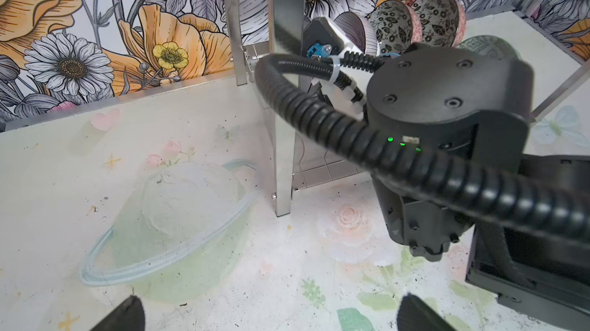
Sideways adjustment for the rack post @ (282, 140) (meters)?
0.012 m to the right
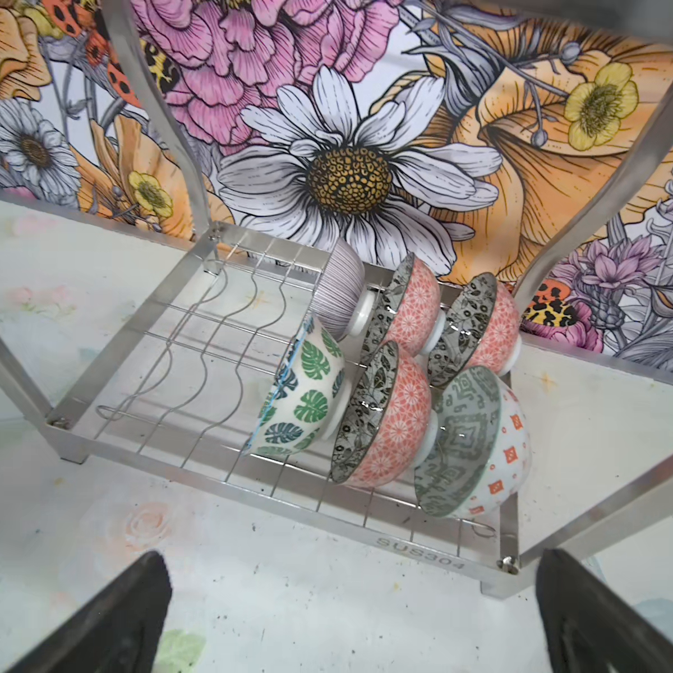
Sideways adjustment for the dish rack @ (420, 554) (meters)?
0.052 m to the right
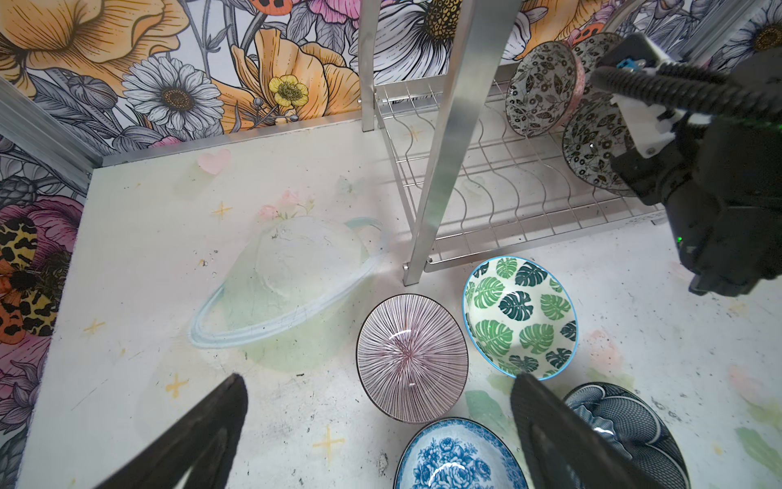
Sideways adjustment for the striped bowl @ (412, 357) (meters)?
0.039 m to the right
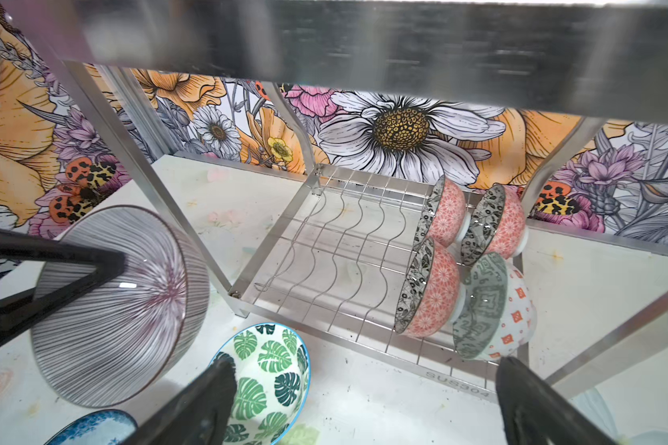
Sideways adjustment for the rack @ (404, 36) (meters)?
0.015 m to the right
